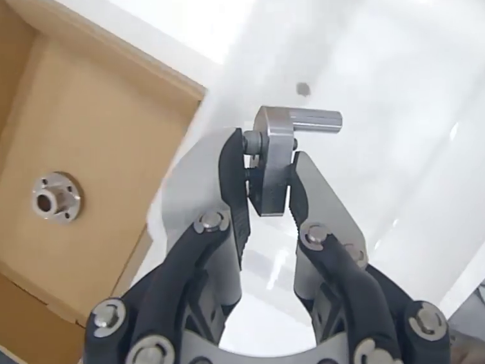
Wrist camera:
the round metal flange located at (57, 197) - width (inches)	2.1
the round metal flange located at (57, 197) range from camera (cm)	31.1
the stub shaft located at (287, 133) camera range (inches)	5.0
